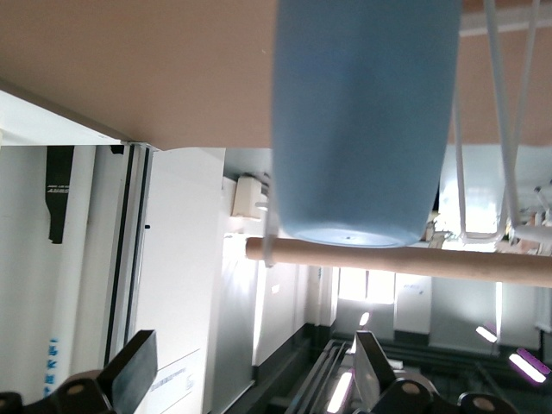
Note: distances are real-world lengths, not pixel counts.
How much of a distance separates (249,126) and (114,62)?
0.651 ft

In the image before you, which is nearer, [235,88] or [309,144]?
[309,144]

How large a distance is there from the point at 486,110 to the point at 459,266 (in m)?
0.300

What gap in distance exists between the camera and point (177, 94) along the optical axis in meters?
0.394

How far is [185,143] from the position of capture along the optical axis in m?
0.598

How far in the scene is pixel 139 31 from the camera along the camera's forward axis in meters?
0.274

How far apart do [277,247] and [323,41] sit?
0.102 meters

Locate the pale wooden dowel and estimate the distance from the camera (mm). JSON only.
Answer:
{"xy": [430, 261], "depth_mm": 157}

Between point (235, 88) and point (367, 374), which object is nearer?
point (367, 374)

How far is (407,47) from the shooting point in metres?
0.115

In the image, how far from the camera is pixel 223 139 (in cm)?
55.6

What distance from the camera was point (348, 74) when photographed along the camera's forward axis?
0.116 metres

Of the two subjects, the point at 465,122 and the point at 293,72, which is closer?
the point at 293,72

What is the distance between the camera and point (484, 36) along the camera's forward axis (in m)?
0.242

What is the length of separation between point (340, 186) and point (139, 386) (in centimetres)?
11.0

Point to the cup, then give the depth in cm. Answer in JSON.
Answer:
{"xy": [362, 121], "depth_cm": 11.5}

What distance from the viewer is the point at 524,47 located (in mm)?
248

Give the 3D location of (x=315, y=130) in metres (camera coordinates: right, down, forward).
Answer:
(0.013, -0.029, 0.122)

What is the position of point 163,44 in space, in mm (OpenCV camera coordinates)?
(-101, -146, 290)
